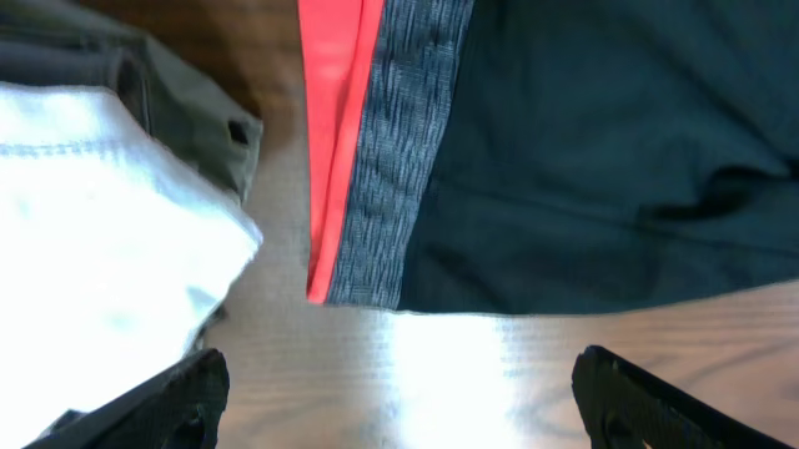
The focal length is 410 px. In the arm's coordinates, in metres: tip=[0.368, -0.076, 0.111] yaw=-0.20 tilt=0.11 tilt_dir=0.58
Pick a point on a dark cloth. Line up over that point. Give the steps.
Dark cloth: at (612, 198)
Going straight down, the gripper lands at: (382, 206)
Error right in the picture: about 0.122 m
Error up in the picture: about 0.001 m
Picture right, in the arm's axes = (cos(yaw), sin(yaw)) = (cos(-0.20), sin(-0.20)) = (0.980, -0.199)
Picture up, in the arm's axes = (-sin(yaw), cos(yaw)) = (0.199, 0.980)
Move = error right * picture right + error up * picture up = 0.122 * (0.980, -0.199) + 0.001 * (0.199, 0.980) = (0.120, -0.023) m
New position = tip + move = (0.368, -0.076) + (0.120, -0.023) = (0.488, -0.099) m
Length of the move = sqrt(0.120^2 + (-0.023)^2) = 0.122 m
Lined up already (within 0.02 m)? 0.122 >= 0.02, so no
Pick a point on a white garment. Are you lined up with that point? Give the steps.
White garment: at (129, 242)
Going straight down, the gripper lands at: (382, 206)
Error right in the picture: about -0.075 m
Error up in the picture: about 0.018 m, after correcting for the viewing angle (in raw pixels, the point is below the landing spot)
Picture right, in the arm's axes = (cos(yaw), sin(yaw)) = (cos(-0.20), sin(-0.20)) = (0.980, -0.199)
Picture up, in the arm's axes = (-sin(yaw), cos(yaw)) = (0.199, 0.980)
Move = error right * picture right + error up * picture up = -0.075 * (0.980, -0.199) + 0.018 * (0.199, 0.980) = (-0.070, 0.033) m
New position = tip + move = (0.368, -0.076) + (-0.070, 0.033) = (0.298, -0.043) m
Length of the move = sqrt((-0.070)^2 + 0.033^2) = 0.077 m
Lined up (within 0.02 m)? 0.077 >= 0.02, so no
